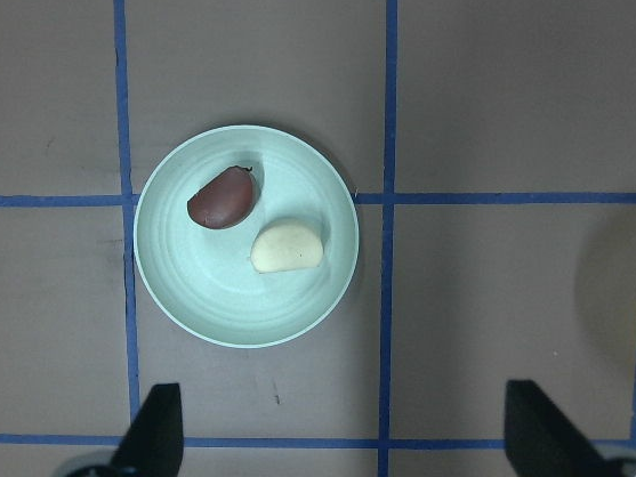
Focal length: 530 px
Question: If the end effector should aim straight at the brown bun at 224,200, what in-plane move is needed? Use millimetres. Roughly is fine. Positive means right and up.
Answer: [-76, +31]

Question: The white bun at 287,248 sideways from the fingers: how far? Use millimetres. Roughly is fine. Positive means right.
Answer: -23

Question: Looking down the gripper's axis, how far ahead of the tips is the white bun at 287,248? Use millimetres. Roughly is fine.
Answer: 291

